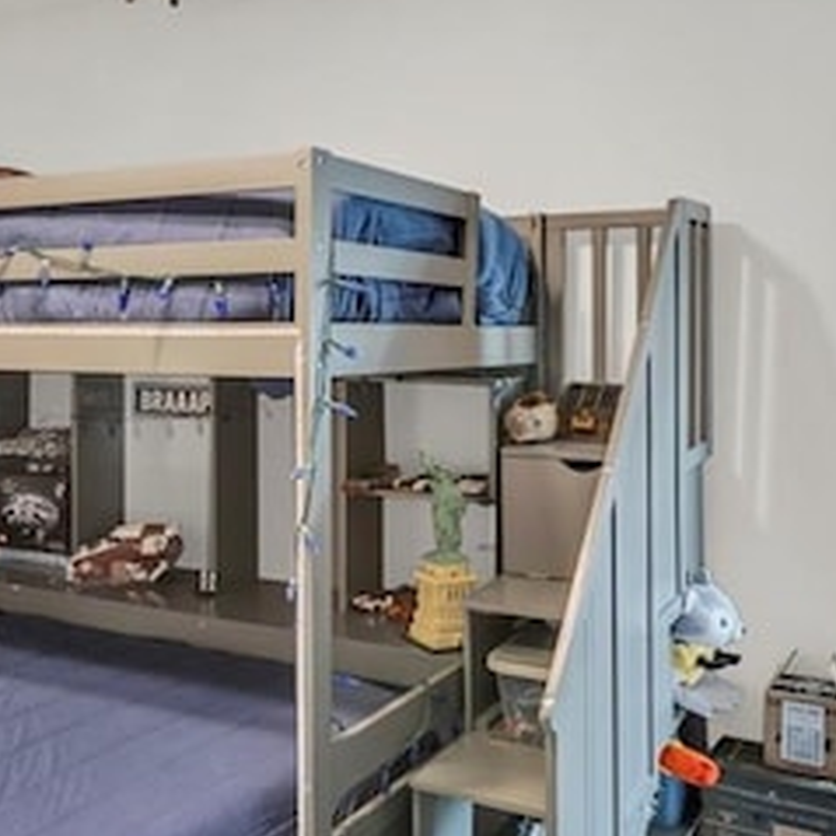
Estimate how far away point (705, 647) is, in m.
2.568
